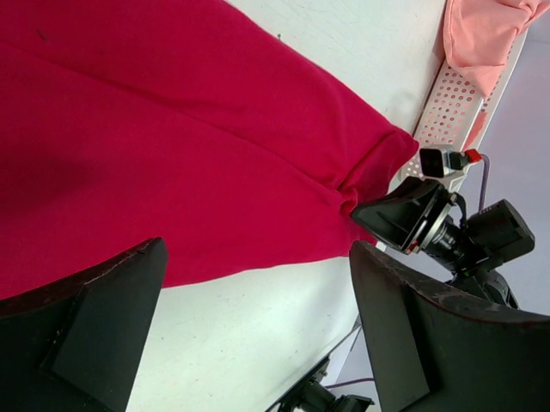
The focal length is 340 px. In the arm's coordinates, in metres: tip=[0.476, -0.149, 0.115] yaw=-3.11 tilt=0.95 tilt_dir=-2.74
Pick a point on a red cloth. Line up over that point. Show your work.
Red cloth: at (159, 118)
Going straight down, the gripper lands at: (139, 186)
Offset right in the image ~ 0.020 m
Offset up in the image ~ 0.035 m
Image right, in the arm's axes = (cos(yaw), sin(yaw)) = (cos(-3.11), sin(-3.11)) = (-1.000, -0.032)
Image up, in the arm's axes = (-sin(yaw), cos(yaw)) = (0.032, -1.000)
Move = offset right * image right + offset up * image up = 0.020 * (-1.000, -0.032) + 0.035 * (0.032, -1.000) = (-0.019, -0.036) m
New position = tip + move = (0.476, -0.149) + (-0.019, -0.036) = (0.457, -0.185) m
Length of the move = sqrt((-0.019)**2 + (-0.036)**2) = 0.041 m
Lined up before the move (within 0.02 m)? 0.041 >= 0.02, so no
